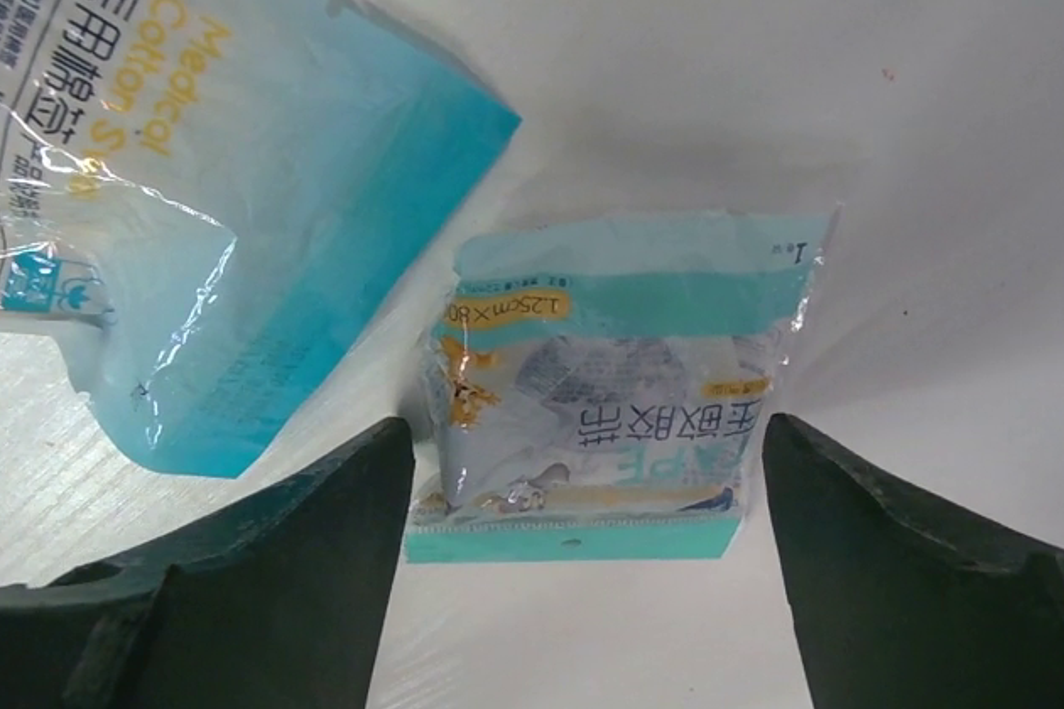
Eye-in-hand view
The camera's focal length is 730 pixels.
true width of the bag near (617, 326) (cm) = 6.3
the bag near (617, 326) depth (from camera) (cm) = 12.3
